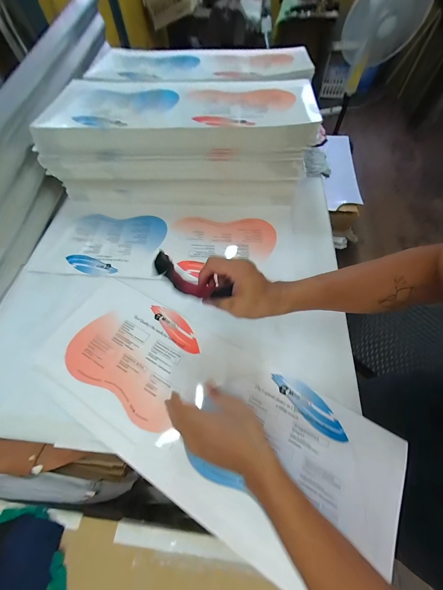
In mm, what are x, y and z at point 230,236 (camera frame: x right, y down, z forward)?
(25, -163, 645)

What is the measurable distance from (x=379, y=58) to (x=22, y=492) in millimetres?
2745

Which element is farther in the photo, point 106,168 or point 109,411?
point 106,168

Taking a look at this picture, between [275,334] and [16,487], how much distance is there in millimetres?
594

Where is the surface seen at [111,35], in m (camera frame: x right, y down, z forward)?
(-0.539, -1.268, 1.141)

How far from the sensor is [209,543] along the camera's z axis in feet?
1.279

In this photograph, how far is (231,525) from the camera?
0.356 metres

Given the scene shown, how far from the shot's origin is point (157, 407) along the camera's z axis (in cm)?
44.5

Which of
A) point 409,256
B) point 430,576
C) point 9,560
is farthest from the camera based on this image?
point 430,576

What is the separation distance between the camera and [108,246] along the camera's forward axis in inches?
25.71

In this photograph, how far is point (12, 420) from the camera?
1.480 ft

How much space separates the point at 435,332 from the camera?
2.745 ft

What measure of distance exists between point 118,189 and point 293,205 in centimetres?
51.8

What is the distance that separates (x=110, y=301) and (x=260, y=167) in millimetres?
511

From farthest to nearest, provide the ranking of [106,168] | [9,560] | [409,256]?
[106,168] > [9,560] > [409,256]

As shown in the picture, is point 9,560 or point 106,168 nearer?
point 9,560

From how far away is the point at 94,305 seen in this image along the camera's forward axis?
56.7 cm

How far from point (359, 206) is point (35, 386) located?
1.597 m

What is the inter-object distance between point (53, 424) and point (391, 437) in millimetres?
615

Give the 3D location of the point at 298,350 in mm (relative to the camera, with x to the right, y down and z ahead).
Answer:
(161, 116, 488)

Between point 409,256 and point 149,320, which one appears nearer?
point 409,256

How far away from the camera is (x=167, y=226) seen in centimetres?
67.3

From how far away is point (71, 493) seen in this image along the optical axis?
1.482 feet
